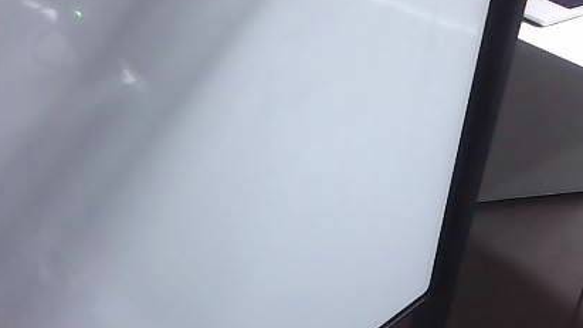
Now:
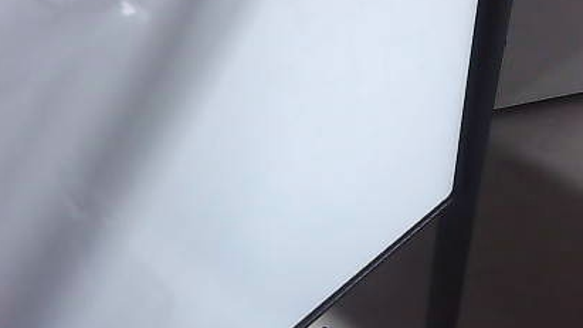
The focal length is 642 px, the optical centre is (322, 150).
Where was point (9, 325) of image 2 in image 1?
out of view
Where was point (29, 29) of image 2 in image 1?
[27, 88]
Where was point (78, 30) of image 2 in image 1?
[76, 94]
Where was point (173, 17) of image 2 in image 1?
[171, 89]
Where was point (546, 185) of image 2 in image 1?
[518, 283]
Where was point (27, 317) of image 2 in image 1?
out of view
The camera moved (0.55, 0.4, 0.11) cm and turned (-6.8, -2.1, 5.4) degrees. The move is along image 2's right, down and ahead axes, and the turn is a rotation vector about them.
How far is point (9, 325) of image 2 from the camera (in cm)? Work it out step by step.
Same point in image 1: out of view, so can't triangulate
Estimated depth ~ 35.8 cm
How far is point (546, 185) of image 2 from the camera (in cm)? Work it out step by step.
Same point in image 1: (518, 283)
Lens distortion: small
Corrected for the turn = (518, 283) rotated by (6.8, 2.1, -5.4) degrees = (549, 186)
Shift in x = 549 - 546 = 3 px, too small to triangulate
Estimated depth ~ 167.5 cm
